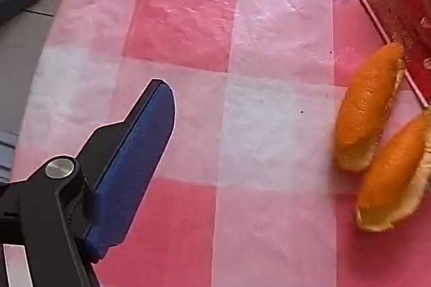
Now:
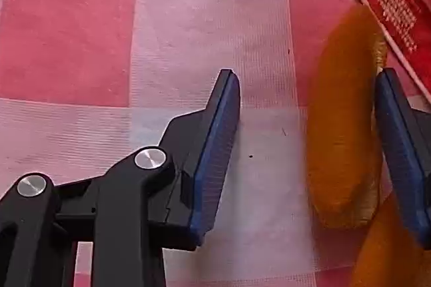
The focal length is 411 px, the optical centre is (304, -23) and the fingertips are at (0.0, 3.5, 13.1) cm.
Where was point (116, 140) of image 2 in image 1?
[216, 92]
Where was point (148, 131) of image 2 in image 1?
[238, 89]
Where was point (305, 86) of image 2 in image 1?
[340, 75]
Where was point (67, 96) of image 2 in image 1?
[184, 62]
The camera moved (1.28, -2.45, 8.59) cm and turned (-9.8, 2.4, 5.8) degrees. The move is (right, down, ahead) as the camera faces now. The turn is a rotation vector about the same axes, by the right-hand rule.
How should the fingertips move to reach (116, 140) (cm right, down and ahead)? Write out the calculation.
In image 1: (216, 92)
Lens distortion: too large to triangulate
Estimated depth ≈ 11.5 cm
Right of the camera ≈ -6.0 cm
Down from the camera ≈ 5.3 cm
From the fingertips = (right, down, depth) - fingertips = (-6.0, 5.3, 11.5) - (0.0, 3.5, 13.1) = (-6.0, 1.8, -1.6) cm
Between the fingers? no
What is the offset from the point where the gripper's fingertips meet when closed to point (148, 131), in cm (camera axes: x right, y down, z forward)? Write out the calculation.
In image 1: (238, 89)
Lens distortion: too large to triangulate
Estimated depth ≈ 11.9 cm
Right of the camera ≈ -5.0 cm
Down from the camera ≈ 5.0 cm
From the fingertips = (right, down, depth) - fingertips = (-5.0, 5.0, 11.9) - (0.0, 3.5, 13.1) = (-5.0, 1.5, -1.2) cm
Between the fingers? no
